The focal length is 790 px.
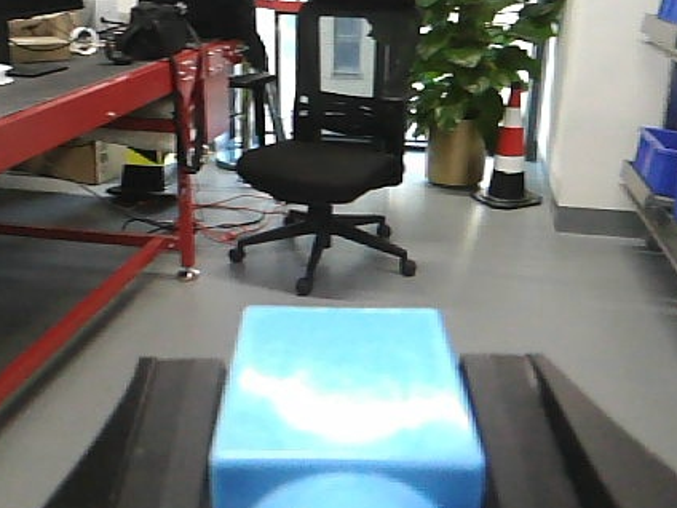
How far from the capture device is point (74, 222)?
10.027 feet

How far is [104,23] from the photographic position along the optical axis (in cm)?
282.1

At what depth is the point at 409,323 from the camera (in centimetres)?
10.9

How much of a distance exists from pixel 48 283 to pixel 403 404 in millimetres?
2692

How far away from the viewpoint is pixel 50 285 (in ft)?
8.512

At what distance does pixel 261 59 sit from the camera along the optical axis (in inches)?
113.67

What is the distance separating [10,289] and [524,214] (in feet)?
6.368

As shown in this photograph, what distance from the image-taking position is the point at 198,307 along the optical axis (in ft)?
8.032

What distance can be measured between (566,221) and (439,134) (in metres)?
0.710

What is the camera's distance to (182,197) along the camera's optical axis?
101.28 inches

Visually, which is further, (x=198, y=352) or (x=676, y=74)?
(x=676, y=74)

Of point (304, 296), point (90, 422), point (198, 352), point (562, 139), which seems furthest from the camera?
point (562, 139)

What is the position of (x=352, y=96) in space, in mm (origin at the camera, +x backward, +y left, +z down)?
(-2767, -46, -560)

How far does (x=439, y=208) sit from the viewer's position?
326.4 cm

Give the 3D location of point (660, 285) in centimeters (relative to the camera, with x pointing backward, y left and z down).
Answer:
(-261.3, -105.1, 10.0)

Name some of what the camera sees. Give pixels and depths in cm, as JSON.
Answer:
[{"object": "light blue block", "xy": [342, 403], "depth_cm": 9.1}]

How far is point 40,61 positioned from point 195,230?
93.3 cm

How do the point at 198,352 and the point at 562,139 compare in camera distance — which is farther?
the point at 562,139
